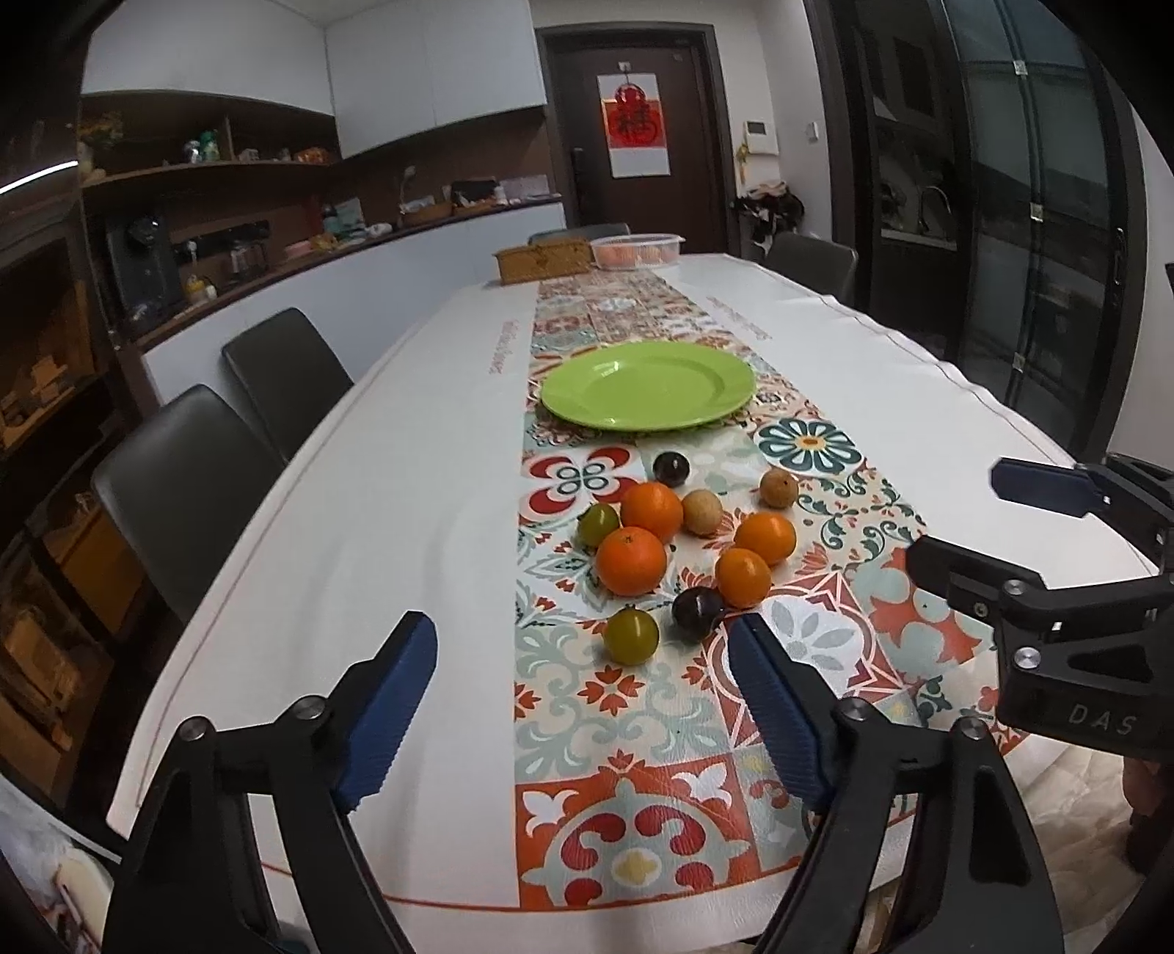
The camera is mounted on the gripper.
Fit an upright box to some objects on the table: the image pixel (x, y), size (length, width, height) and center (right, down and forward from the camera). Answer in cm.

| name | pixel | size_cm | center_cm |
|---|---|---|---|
| green tomato | [631, 636] | [2.5, 2.1, 2.2] | [2.3, 8.3, 21.3] |
| orange tomato | [743, 577] | [2.8, 2.6, 2.6] | [8.4, 5.8, 23.1] |
| orange tomato | [630, 561] | [3.6, 2.8, 3.2] | [2.5, 5.2, 24.8] |

